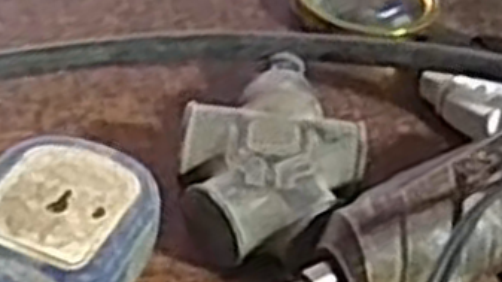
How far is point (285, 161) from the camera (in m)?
0.421
